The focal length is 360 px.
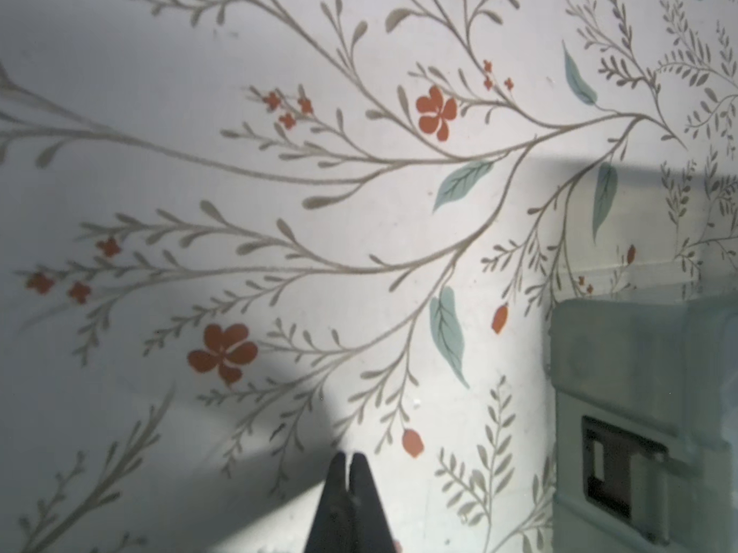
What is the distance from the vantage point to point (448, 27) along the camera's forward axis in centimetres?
11.5

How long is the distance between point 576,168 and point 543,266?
4.1 cm

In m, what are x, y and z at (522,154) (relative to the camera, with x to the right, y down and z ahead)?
(0.055, -0.041, 0.133)

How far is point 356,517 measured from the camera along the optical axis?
7.2cm

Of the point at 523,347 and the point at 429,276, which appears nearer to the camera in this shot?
the point at 429,276

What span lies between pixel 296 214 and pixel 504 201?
7.6 centimetres

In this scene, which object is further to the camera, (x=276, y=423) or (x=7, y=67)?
(x=276, y=423)

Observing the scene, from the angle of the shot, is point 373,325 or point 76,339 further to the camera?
point 373,325

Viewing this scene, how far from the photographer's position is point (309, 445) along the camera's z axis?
98 mm

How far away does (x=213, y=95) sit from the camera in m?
0.08

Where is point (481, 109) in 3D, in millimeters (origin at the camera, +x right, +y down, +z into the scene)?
(37, -53, 123)

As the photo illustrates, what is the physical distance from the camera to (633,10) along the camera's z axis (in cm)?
16.4

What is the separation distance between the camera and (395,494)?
11.2cm

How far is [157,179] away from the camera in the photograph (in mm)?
77

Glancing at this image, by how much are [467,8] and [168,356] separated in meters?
0.13

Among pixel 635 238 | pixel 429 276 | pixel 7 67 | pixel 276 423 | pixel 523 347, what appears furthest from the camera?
pixel 635 238

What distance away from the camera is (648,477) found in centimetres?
11.3

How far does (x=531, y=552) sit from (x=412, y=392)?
0.09 m

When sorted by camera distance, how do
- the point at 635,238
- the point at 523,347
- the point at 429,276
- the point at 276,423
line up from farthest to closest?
the point at 635,238 > the point at 523,347 > the point at 429,276 > the point at 276,423

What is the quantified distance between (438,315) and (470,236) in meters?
0.03

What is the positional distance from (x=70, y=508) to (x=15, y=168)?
0.07 meters

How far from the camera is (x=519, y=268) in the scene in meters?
0.14

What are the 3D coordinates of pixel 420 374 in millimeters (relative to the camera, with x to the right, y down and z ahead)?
(16, 28, 115)
